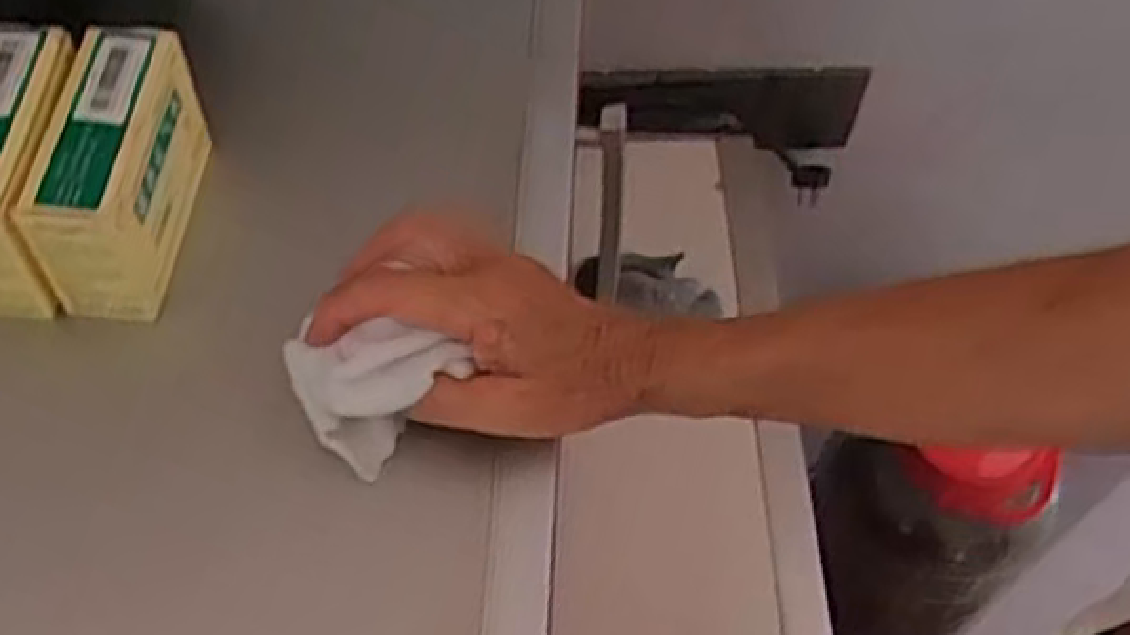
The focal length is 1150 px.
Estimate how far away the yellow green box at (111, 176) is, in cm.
48.9
